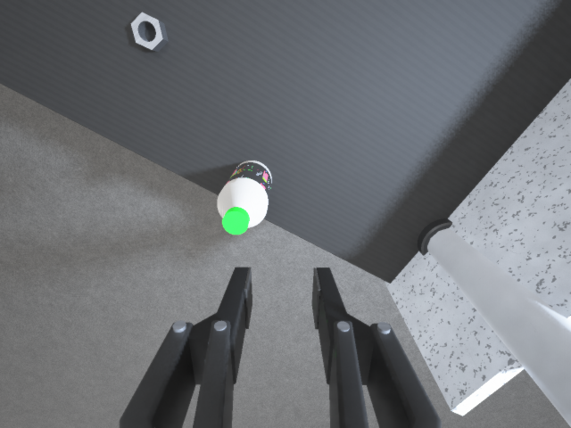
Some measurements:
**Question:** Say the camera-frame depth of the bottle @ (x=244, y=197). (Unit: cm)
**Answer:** Around 34.7 cm.

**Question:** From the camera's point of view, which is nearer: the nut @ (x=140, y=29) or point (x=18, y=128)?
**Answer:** The nut @ (x=140, y=29).

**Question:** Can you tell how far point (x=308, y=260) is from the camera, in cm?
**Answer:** Around 150.1 cm.

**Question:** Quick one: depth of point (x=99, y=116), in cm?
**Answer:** Around 44.8 cm.

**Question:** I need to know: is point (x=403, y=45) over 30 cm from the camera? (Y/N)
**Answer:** Y.

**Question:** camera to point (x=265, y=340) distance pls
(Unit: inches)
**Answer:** Around 68.0 in.

